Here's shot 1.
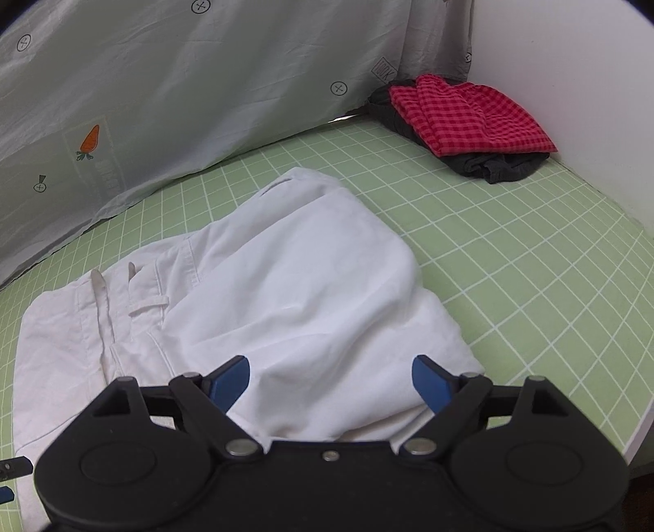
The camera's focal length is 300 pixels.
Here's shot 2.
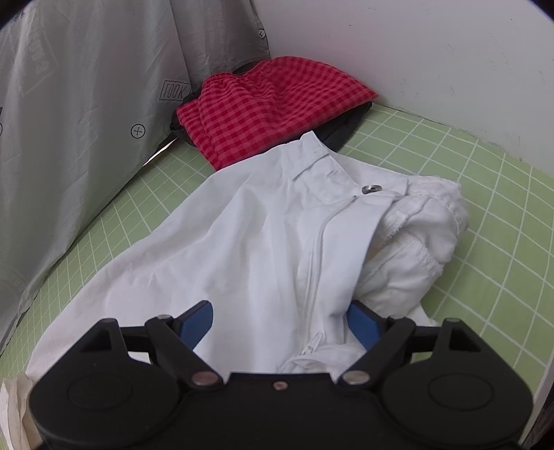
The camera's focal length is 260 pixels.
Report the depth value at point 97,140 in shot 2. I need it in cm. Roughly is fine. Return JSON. {"result_cm": 33}
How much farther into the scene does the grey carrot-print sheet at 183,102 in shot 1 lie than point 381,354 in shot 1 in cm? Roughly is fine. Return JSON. {"result_cm": 19}
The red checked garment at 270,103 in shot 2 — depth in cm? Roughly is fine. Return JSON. {"result_cm": 31}
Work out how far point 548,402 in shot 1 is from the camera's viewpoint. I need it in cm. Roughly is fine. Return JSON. {"result_cm": 7}
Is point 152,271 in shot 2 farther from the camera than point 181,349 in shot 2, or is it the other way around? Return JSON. {"result": "point 152,271 in shot 2"}
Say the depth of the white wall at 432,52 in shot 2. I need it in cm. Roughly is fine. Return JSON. {"result_cm": 23}
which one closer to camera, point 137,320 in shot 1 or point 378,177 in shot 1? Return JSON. {"result": "point 137,320 in shot 1"}
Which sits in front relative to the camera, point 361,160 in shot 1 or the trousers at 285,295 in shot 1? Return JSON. {"result": "trousers at 285,295 in shot 1"}
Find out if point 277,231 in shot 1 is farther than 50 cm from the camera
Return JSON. {"result": false}
